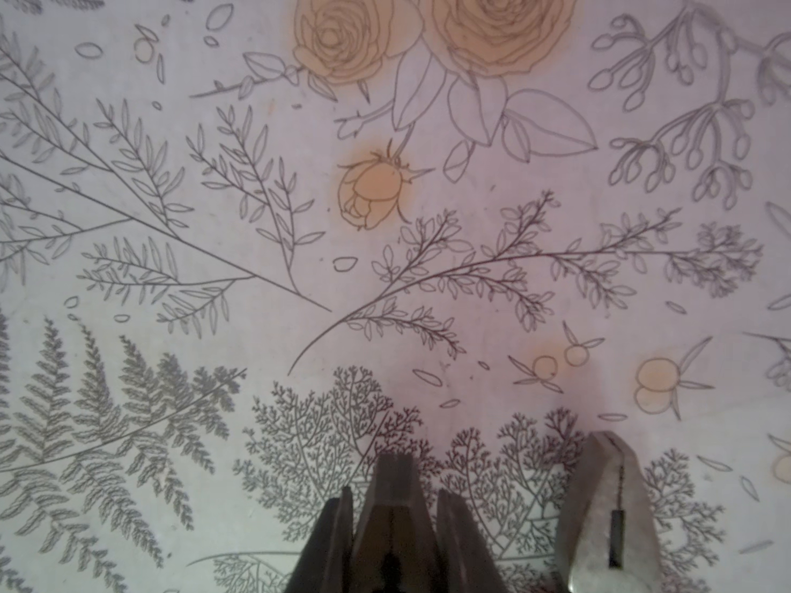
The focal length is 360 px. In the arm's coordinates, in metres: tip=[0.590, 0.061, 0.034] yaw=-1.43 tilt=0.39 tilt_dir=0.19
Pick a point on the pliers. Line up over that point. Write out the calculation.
Pliers: pixel (368, 572)
Where the gripper would land: (392, 521)
Gap right in the image ~ -0.005 m
Gap up in the image ~ 0.002 m
Image right, in the arm's axes = (cos(yaw), sin(yaw)) = (cos(-1.43), sin(-1.43)) = (0.140, -0.990)
Image up, in the arm's axes = (-sin(yaw), cos(yaw)) = (0.990, 0.140)
Move = gap right * image right + gap up * image up = -0.005 * (0.140, -0.990) + 0.002 * (0.990, 0.140) = (0.001, 0.005) m
Goal = tip + move = (0.590, 0.061) + (0.001, 0.005) = (0.591, 0.066) m
Distance to move = sqrt(0.001**2 + 0.005**2) = 0.005 m
Lined up before moving (within 0.02 m)? 0.005 < 0.02, so yes
